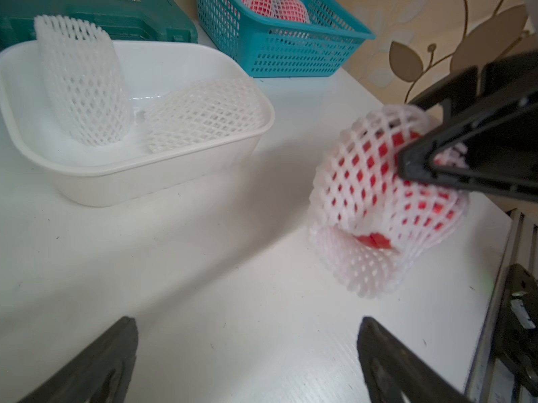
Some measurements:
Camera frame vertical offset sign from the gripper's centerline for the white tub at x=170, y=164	up
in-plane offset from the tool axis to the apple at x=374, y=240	right 7.8cm; up 0.4cm
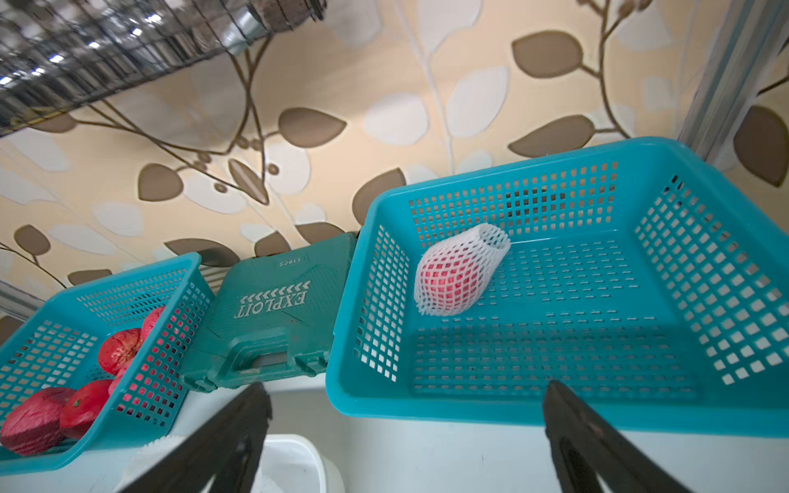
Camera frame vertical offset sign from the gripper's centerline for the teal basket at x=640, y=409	down
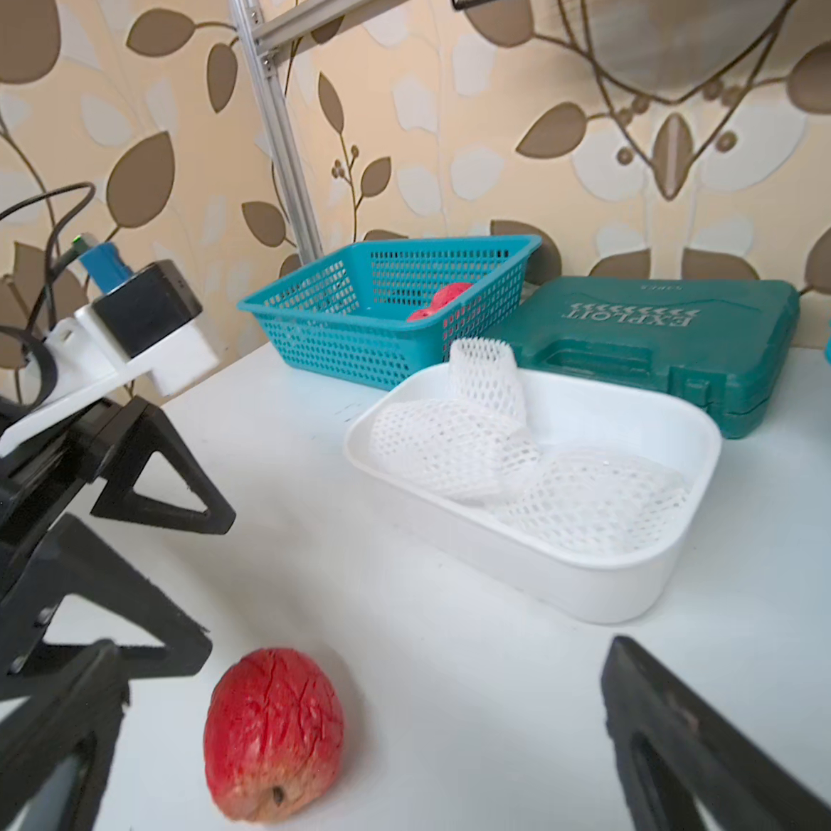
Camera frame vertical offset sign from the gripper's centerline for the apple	down
